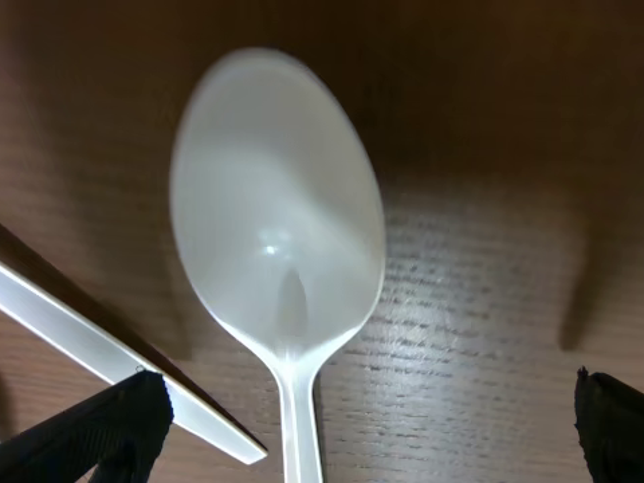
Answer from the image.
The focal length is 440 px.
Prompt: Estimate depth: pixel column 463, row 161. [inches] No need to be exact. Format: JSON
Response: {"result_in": 3}

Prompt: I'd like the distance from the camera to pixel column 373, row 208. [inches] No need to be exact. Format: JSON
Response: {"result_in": 3}

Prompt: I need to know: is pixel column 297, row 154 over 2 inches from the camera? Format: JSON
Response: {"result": true}

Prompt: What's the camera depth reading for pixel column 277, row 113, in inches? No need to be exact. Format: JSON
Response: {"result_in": 3}

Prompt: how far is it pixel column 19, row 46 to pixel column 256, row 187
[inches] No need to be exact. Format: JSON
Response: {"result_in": 2}

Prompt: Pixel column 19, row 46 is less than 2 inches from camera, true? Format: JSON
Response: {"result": false}

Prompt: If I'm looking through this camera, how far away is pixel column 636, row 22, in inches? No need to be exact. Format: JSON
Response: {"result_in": 3}

